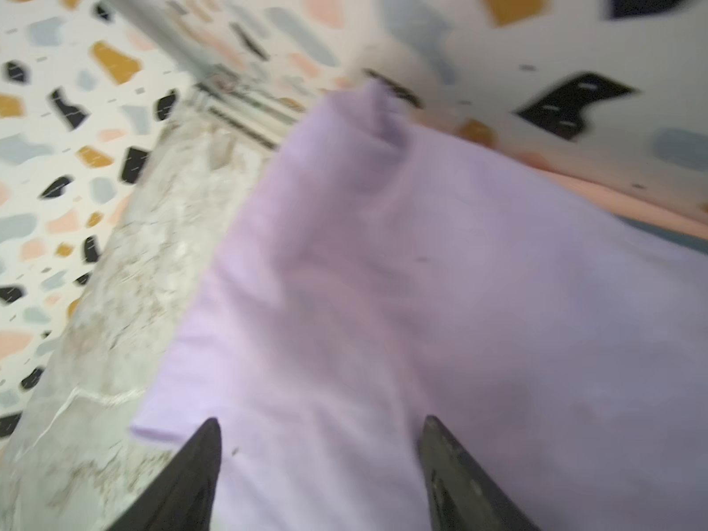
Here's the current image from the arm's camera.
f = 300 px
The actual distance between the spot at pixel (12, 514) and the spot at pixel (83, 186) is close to four hundred eighty-five millimetres.
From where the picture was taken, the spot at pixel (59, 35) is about three hundred five millimetres away.
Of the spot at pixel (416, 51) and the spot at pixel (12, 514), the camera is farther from the spot at pixel (12, 514).
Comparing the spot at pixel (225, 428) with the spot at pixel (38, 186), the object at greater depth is the spot at pixel (38, 186).
